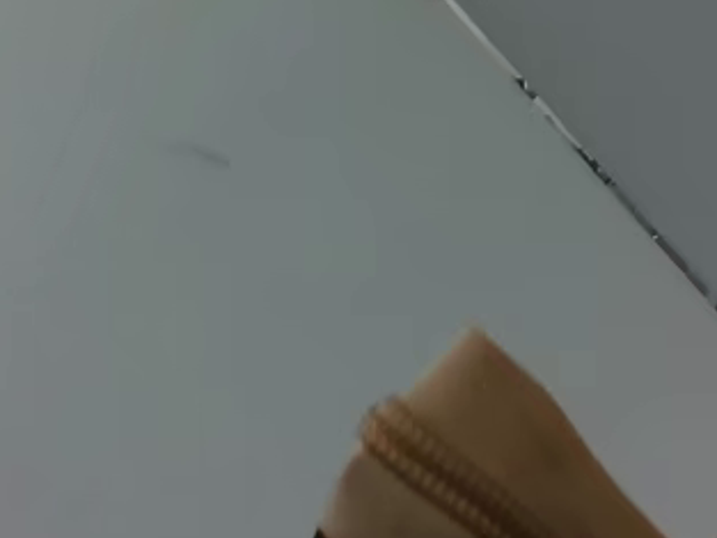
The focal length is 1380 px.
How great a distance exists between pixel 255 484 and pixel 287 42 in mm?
242

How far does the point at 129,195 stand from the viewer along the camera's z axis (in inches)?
29.26

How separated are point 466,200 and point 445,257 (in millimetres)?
34

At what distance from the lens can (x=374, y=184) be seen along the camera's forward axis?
2.508 ft

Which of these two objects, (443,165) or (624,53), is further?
(443,165)

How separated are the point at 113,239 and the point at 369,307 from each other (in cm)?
14.4

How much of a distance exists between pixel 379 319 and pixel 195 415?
4.39 inches

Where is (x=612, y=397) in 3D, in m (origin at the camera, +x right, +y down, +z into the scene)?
(0.140, 0.070, 0.772)

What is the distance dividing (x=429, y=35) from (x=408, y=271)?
0.443 feet

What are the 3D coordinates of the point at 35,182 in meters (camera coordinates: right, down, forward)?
(-0.173, -0.047, 0.736)

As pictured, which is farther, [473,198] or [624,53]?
[473,198]

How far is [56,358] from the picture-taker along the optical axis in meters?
0.73

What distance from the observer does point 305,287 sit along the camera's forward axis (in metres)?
0.75

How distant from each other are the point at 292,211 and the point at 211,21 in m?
0.12

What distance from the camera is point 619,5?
66.2cm

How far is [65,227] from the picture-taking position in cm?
73.6

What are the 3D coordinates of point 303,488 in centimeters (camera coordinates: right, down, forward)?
(-2.9, 11.7, 74.2)

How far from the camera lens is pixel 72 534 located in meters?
0.72

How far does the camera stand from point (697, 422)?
0.78 m

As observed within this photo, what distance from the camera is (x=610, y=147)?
2.487ft
